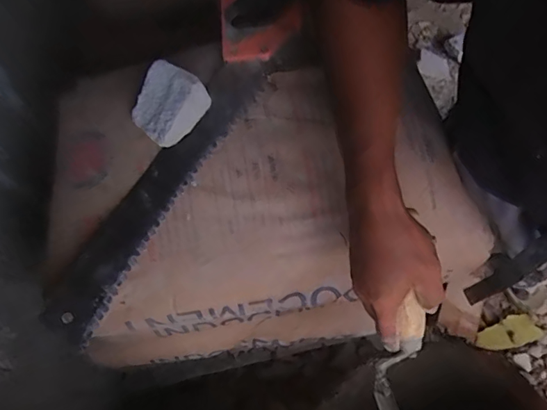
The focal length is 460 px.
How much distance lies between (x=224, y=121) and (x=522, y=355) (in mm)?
1098

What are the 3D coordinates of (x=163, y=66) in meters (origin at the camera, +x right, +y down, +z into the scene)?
(-0.138, -0.174, 0.569)

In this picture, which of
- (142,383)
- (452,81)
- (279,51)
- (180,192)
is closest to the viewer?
(180,192)

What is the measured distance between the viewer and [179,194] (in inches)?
21.97

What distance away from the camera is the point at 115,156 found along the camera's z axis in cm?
57.6

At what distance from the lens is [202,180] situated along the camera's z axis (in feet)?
1.844

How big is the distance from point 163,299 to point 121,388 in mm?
640

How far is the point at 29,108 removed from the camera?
30.70 inches

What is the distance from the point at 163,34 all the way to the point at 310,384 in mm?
949

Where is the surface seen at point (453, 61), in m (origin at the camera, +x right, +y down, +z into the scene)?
(0.641, -0.512, 1.661)

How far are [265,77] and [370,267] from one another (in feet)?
1.036

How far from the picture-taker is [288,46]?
0.622 metres

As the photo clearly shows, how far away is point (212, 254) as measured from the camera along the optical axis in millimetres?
548

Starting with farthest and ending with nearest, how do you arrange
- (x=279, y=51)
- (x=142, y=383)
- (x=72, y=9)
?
(x=142, y=383) → (x=72, y=9) → (x=279, y=51)

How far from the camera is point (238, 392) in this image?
1146mm

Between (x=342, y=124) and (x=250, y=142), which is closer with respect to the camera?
(x=342, y=124)

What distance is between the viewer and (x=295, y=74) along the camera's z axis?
602 millimetres

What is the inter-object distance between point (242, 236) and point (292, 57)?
10.03 inches

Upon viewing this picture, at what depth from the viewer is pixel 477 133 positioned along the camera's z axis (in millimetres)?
458

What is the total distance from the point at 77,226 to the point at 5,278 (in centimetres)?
18.4

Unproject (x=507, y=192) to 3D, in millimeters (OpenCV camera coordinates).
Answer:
(245, -13, 491)

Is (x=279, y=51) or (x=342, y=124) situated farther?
(x=279, y=51)

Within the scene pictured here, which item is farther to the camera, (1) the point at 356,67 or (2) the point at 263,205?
(2) the point at 263,205
